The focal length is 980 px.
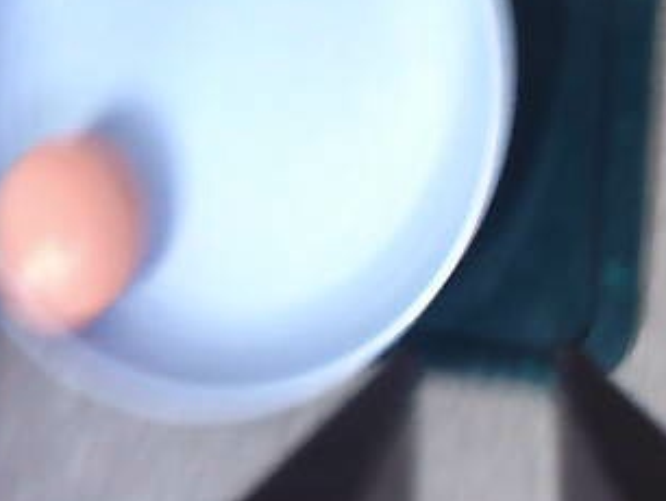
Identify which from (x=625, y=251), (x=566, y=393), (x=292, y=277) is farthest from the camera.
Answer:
(x=292, y=277)

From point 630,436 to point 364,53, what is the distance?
8.76 inches

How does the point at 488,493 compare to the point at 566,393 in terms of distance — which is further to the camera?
the point at 488,493

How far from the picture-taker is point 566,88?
0.937ft

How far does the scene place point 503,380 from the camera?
0.30 meters

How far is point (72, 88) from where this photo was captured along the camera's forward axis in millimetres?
349

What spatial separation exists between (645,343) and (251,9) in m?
0.16

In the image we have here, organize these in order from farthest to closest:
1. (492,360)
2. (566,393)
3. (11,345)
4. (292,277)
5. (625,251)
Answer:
(11,345)
(292,277)
(492,360)
(625,251)
(566,393)

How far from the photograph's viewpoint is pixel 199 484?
35.0 centimetres

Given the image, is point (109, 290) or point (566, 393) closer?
point (566, 393)

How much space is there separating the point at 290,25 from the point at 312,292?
3.36 inches

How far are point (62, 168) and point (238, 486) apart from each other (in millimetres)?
118

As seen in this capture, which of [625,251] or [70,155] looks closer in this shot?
[625,251]

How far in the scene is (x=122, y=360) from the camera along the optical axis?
0.33 meters

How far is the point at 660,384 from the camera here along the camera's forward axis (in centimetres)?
28.5

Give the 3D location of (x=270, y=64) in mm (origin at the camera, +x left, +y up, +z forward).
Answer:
(20, 60, 319)

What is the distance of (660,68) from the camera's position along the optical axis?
27.5 centimetres

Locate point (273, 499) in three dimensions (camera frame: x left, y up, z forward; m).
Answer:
(0.005, -0.021, 0.089)

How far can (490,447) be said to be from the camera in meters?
0.31

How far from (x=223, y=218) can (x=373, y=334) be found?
0.07 m

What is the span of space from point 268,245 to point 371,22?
0.08m

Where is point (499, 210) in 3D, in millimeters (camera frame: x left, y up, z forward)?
(-50, 12, 297)

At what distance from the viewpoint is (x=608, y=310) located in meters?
0.28
